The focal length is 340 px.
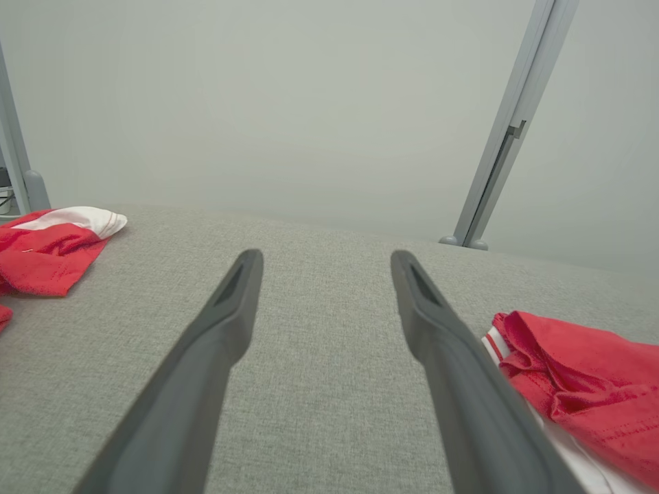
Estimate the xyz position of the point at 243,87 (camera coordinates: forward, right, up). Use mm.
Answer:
(618, -161, 299)

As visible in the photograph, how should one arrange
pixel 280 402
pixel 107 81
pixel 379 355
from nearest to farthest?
pixel 280 402 < pixel 379 355 < pixel 107 81

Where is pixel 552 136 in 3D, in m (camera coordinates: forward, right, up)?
(0.613, 0.425, 0.209)

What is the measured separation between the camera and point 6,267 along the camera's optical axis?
259 millimetres

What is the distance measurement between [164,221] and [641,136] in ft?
2.719

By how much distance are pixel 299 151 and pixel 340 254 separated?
0.363 m

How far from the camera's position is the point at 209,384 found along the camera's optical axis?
0.068m

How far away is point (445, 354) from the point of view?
0.069 meters

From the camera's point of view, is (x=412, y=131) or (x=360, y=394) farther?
(x=412, y=131)

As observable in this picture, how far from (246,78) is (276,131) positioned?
4.20 inches

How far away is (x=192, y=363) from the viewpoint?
0.068 metres

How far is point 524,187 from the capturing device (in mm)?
670

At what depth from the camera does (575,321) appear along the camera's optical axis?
316 millimetres

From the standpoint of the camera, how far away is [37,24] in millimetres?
588

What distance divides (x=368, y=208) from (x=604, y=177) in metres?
0.474

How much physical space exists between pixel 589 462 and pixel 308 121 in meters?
0.613

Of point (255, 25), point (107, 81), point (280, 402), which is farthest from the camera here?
point (107, 81)

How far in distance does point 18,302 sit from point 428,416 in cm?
32.2

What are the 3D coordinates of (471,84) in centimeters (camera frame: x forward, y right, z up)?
(57.8, 25.4, 28.9)

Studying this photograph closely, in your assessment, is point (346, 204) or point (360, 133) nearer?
point (360, 133)

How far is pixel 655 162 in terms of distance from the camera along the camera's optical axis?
61.2 centimetres

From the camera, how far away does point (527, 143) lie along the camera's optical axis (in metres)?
0.625
